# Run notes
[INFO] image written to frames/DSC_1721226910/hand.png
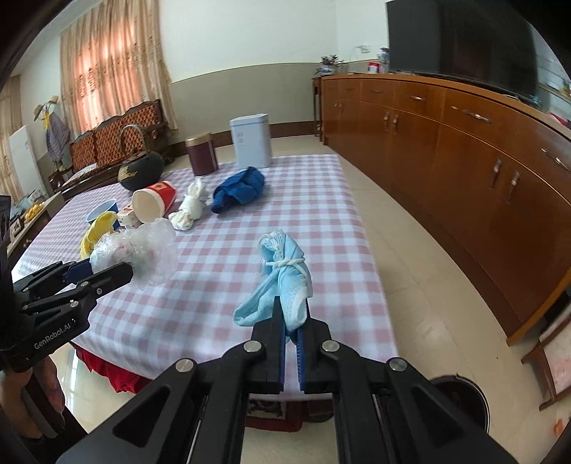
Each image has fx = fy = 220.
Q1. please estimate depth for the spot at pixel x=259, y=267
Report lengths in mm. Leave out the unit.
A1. 244

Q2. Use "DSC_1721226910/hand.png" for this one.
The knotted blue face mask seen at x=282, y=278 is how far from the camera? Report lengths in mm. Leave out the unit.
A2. 121

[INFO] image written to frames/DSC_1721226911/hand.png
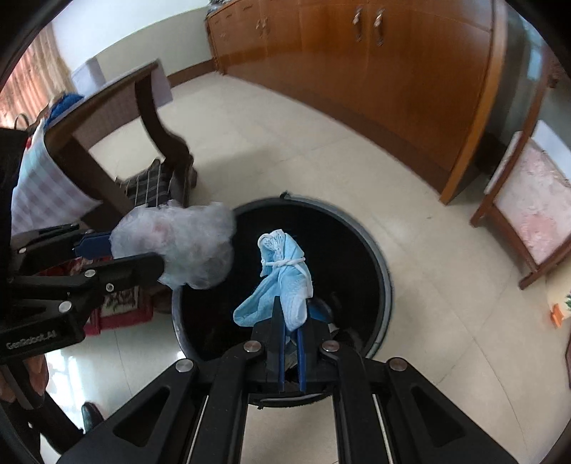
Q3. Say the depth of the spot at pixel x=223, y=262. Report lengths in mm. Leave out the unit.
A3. 153

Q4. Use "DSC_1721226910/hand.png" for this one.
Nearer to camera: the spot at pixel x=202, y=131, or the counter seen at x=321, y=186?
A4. counter seen at x=321, y=186

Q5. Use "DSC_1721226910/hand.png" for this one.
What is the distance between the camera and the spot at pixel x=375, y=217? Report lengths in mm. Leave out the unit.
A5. 1078

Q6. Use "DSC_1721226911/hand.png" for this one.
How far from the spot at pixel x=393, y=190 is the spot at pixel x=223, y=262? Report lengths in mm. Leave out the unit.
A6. 594

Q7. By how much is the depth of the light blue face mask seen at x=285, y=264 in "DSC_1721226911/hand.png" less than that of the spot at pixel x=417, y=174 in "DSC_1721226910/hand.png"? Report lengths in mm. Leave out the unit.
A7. 806

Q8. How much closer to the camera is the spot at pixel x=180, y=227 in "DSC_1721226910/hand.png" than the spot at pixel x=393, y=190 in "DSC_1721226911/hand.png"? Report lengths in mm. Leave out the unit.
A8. 281

